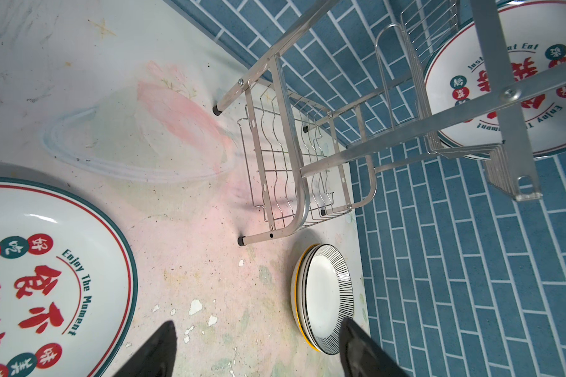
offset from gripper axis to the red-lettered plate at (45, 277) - 20 cm left, 6 cm down
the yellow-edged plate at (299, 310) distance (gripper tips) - 33 cm
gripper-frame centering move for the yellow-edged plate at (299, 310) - 8 cm right, 26 cm down
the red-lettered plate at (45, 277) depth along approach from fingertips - 9 cm
